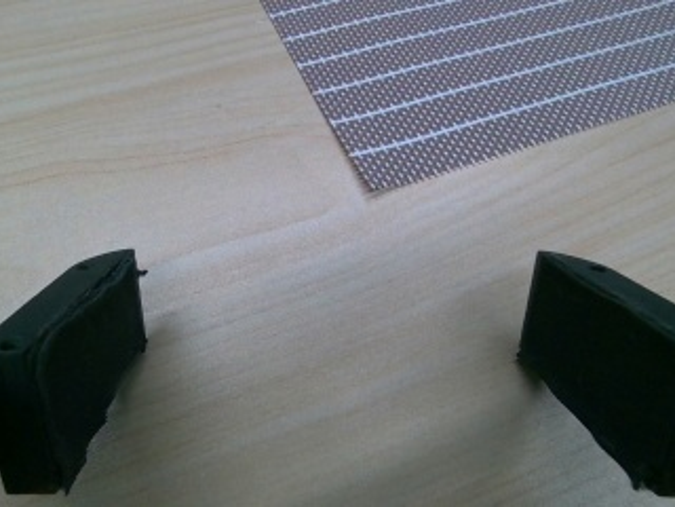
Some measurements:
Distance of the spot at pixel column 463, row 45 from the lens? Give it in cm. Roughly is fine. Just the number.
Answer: 15
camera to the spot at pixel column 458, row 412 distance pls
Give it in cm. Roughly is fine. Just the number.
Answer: 10
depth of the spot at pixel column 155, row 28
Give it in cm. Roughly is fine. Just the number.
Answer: 15
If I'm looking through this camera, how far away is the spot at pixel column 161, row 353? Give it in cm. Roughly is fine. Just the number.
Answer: 10
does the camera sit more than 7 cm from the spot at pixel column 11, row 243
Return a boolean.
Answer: true
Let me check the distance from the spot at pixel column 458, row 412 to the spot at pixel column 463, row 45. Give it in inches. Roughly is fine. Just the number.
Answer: 4
